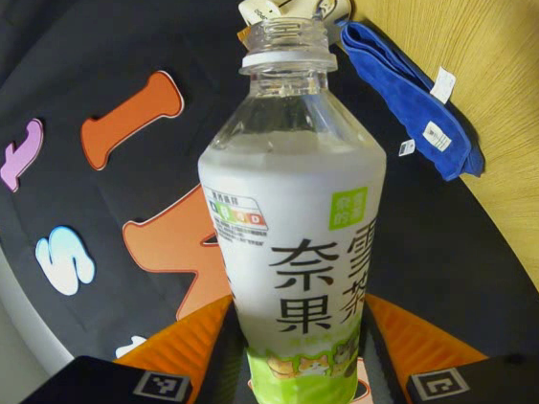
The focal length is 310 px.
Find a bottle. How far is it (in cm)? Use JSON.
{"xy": [294, 157], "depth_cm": 7.6}
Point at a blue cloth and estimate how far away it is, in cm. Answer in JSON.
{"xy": [384, 66], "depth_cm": 45.0}
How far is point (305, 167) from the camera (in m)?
0.075
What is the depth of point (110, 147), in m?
0.616
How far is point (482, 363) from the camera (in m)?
0.060
